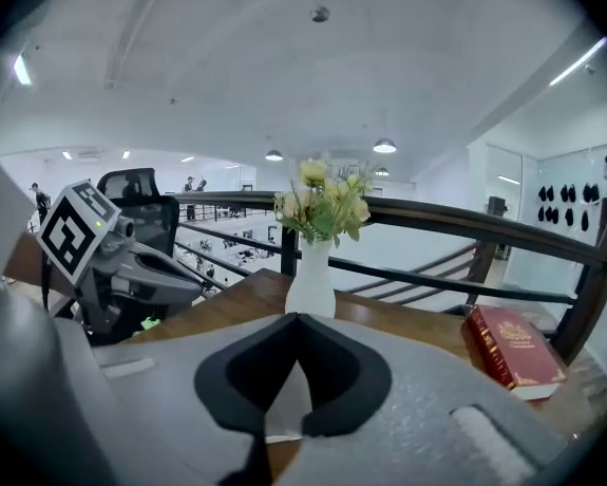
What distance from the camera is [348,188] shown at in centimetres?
21.5

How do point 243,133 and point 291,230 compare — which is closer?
point 291,230

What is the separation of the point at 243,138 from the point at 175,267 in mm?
5174

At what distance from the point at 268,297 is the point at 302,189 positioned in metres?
0.319

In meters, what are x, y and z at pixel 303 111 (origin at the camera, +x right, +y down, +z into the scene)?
(0.027, -3.141, 3.153)

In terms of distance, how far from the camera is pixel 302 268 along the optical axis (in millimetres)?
280

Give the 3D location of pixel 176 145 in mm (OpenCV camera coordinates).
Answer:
(-3449, -2668, 3201)

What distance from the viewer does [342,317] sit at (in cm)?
36.3

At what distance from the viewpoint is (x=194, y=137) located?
3321 millimetres

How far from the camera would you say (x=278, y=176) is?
5.522m

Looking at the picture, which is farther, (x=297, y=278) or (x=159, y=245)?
(x=159, y=245)

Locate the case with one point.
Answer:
[283, 405]

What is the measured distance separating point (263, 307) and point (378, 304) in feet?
1.022

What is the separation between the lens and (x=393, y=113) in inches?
107.39

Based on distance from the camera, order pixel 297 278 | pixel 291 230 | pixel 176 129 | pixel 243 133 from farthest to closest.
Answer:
pixel 243 133
pixel 176 129
pixel 291 230
pixel 297 278

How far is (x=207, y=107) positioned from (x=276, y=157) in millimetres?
2259

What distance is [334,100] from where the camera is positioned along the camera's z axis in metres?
2.735

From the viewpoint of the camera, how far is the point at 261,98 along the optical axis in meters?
2.677
